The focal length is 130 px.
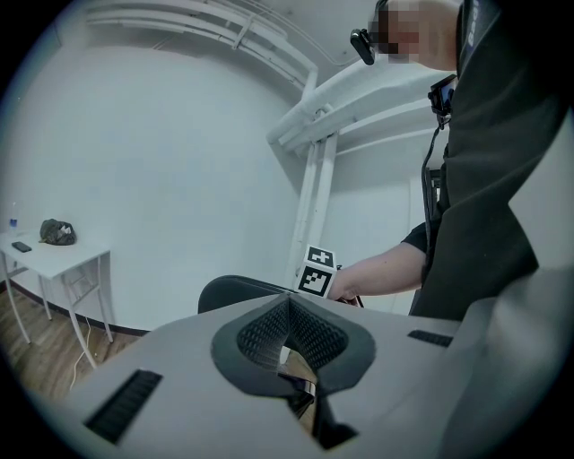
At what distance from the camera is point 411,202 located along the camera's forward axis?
0.656m

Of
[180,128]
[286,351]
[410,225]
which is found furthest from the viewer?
[286,351]

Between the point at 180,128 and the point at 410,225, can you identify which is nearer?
the point at 410,225

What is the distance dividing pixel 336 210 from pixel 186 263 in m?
1.304

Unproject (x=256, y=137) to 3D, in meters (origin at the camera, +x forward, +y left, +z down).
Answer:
(1.159, 0.301, -0.909)

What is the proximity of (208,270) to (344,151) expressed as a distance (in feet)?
5.329

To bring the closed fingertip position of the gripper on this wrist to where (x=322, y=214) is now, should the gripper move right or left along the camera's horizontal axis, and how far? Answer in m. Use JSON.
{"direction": "right", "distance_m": 0.247}

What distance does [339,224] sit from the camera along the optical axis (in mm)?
1062

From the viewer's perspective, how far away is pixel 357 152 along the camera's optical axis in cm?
102.4

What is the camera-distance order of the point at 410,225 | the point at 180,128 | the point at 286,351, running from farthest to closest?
the point at 286,351
the point at 180,128
the point at 410,225

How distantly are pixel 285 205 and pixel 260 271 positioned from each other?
725 mm

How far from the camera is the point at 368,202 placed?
0.898m

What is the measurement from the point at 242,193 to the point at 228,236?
0.396 meters

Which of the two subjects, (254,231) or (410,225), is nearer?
(410,225)

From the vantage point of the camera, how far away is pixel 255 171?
1.188m

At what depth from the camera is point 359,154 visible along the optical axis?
1.010 m

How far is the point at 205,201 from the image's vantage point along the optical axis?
37.84 inches

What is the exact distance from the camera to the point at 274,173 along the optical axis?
1313mm

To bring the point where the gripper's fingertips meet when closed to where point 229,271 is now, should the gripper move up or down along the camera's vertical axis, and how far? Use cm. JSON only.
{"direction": "down", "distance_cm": 31.0}

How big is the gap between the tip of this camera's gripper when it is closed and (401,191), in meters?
0.998

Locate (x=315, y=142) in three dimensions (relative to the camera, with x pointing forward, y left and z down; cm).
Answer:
(110.9, -25.4, -80.5)

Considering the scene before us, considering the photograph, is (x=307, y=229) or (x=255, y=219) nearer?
(x=307, y=229)

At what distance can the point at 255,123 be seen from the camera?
1126 millimetres

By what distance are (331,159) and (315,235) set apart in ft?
2.062

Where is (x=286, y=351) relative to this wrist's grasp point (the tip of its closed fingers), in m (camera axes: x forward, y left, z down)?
(0.865, 0.018, 1.045)

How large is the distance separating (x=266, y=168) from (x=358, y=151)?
0.867m

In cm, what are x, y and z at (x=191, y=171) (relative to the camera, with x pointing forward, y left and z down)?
(86.8, 74.1, -45.2)
